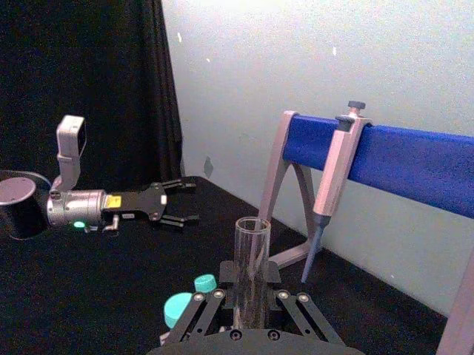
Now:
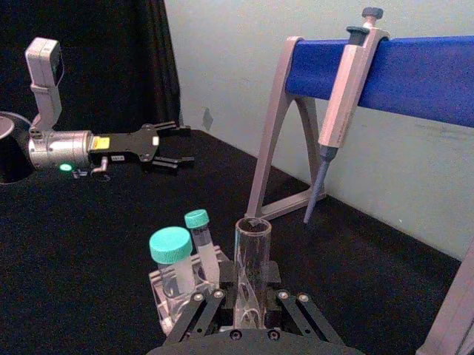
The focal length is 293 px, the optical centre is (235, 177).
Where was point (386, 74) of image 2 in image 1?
[370, 155]
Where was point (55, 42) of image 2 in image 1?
[82, 119]
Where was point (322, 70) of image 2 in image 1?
[315, 144]
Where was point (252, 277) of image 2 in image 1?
moved
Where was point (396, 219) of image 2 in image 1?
[389, 274]
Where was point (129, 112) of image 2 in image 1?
[134, 159]
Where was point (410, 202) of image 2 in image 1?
[401, 259]
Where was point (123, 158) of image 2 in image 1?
[133, 216]
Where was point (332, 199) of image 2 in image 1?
[328, 252]
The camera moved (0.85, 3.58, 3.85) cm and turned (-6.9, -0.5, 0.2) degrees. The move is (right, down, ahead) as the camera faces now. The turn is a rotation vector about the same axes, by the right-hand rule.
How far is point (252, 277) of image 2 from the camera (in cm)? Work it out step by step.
In image 1: it moved, so can't triangulate
Depth by eye: about 13.8 cm
